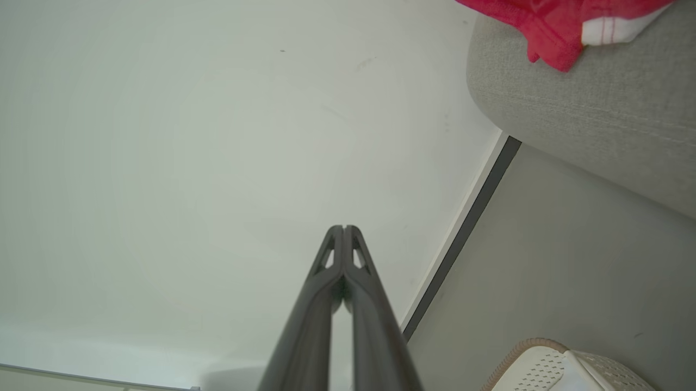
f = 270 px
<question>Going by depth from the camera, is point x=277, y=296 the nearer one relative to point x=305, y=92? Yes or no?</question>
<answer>no</answer>
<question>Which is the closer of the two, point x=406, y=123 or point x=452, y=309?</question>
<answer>point x=406, y=123</answer>
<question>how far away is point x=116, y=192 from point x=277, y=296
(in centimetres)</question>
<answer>approximately 50.6 cm</answer>
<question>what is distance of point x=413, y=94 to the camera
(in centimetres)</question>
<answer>approximately 57.7 cm</answer>
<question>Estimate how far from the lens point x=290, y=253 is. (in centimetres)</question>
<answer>approximately 76.2 cm</answer>
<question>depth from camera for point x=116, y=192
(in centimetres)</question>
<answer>approximately 62.4 cm</answer>
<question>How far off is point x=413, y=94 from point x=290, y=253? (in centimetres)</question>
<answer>approximately 51.7 cm</answer>
